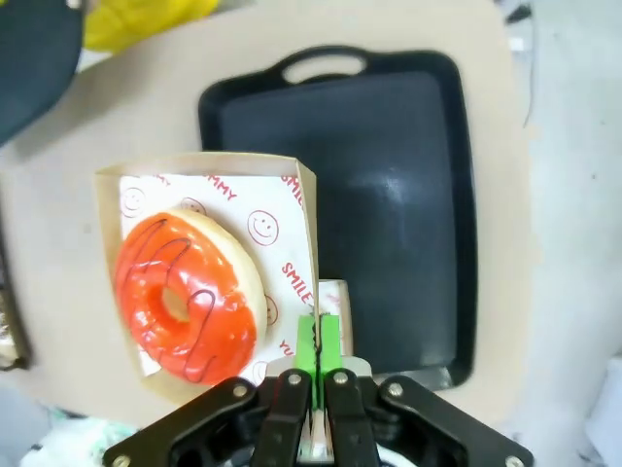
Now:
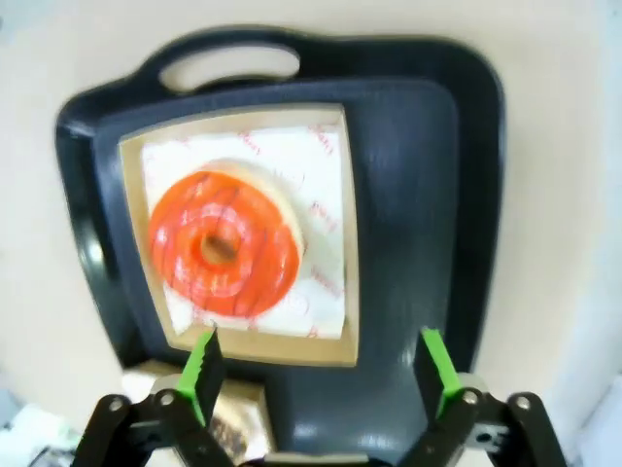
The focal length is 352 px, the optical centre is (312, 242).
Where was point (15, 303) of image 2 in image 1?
[92, 278]
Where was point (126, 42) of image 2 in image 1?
[248, 55]
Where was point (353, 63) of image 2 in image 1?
[389, 66]
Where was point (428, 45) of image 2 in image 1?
[424, 54]
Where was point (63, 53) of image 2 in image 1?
[190, 60]
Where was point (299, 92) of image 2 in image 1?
[362, 87]
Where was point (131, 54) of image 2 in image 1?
[252, 63]
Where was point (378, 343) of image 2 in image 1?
[419, 228]
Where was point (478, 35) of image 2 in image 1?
[447, 49]
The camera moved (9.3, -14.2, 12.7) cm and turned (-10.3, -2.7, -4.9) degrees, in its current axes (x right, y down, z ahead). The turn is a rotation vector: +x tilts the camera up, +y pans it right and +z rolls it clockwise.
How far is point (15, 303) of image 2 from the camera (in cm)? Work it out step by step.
Match in image 1: (92, 278)
Lens distortion: too large to triangulate
Depth by eye ≈ 35.5 cm
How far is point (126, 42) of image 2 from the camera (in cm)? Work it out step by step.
Match in image 1: (248, 55)
Lens distortion: too large to triangulate
Depth by eye ≈ 19.5 cm
